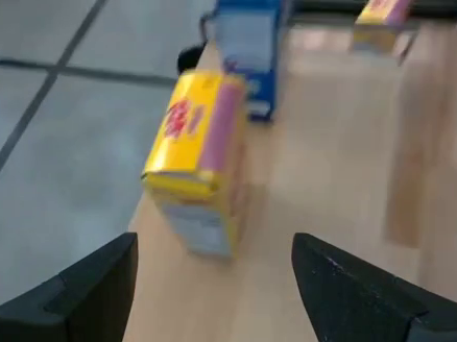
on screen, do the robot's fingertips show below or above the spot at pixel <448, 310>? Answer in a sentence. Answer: In the 2D image, the robot's fingertips are above the spot at pixel <448, 310>.
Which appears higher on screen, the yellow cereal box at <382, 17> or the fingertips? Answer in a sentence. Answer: In the picture, the yellow cereal box at <382, 17> appears higher than the fingertips.
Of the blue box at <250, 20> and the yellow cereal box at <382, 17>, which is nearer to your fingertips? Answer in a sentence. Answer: Of the yellow cereal box at <382, 17> and the blue box at <250, 20>, the fingertips are closer to the blue box.
